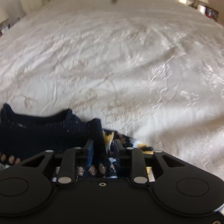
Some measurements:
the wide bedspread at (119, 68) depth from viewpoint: 249 mm
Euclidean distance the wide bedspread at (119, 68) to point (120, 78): 29 mm
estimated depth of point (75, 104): 210 mm
